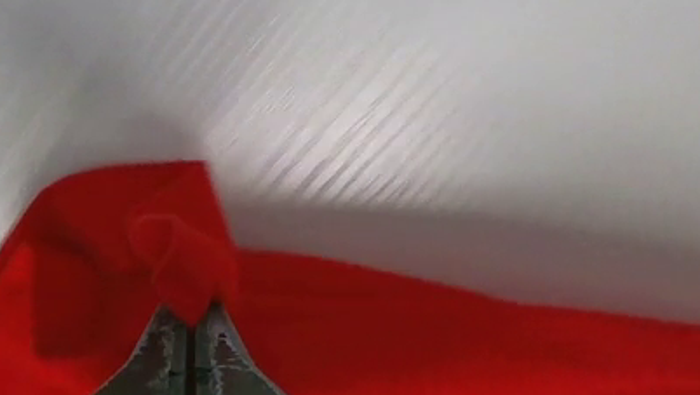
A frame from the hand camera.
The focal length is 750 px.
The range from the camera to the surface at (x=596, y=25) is 17.6 cm.
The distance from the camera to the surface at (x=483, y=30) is 17.1 cm.
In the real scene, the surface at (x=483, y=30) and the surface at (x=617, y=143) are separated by 4.6 cm, point to point.
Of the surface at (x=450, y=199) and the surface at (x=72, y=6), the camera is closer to the surface at (x=72, y=6).
